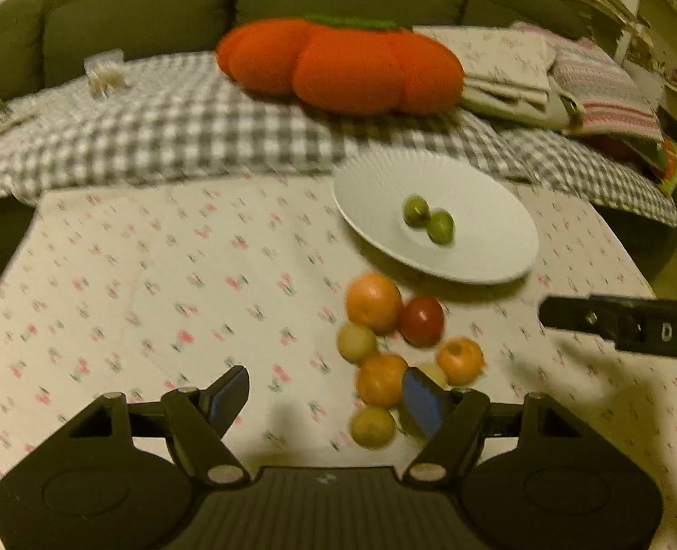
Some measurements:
Tell which is farther away: the spot at pixel (x=425, y=158) or the spot at pixel (x=386, y=270).
(A) the spot at pixel (x=425, y=158)
(B) the spot at pixel (x=386, y=270)
Answer: (A) the spot at pixel (x=425, y=158)
Between the spot at pixel (x=195, y=442) and the spot at pixel (x=87, y=333), what's the distance?
(A) 22.3cm
(B) 48.5cm
(C) 4.7cm
(D) 10.2cm
Answer: (A) 22.3cm
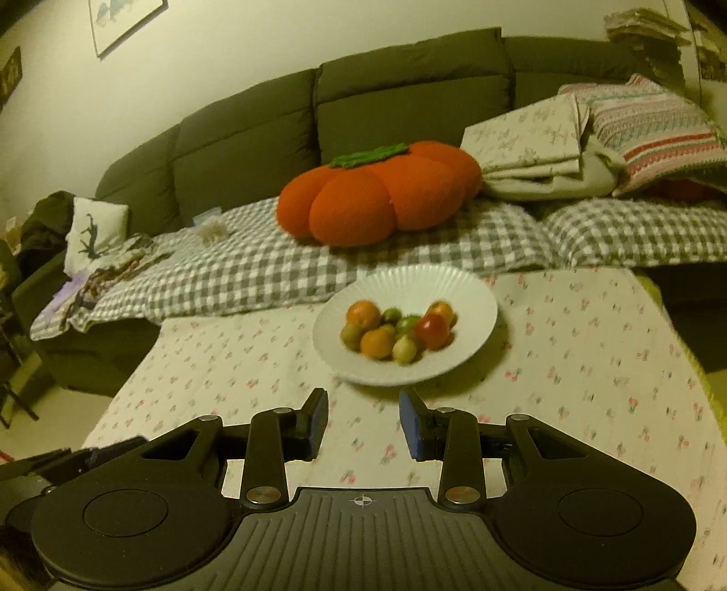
Tell which is farther away: the spot at pixel (x=105, y=202) or the spot at pixel (x=80, y=350).
(A) the spot at pixel (x=105, y=202)
(B) the spot at pixel (x=80, y=350)
Answer: (A) the spot at pixel (x=105, y=202)
Between the spot at pixel (x=227, y=314) and the spot at pixel (x=446, y=57), what's the distance?
(A) 24.6cm
(B) 46.3cm
(C) 87.4cm
Answer: (C) 87.4cm
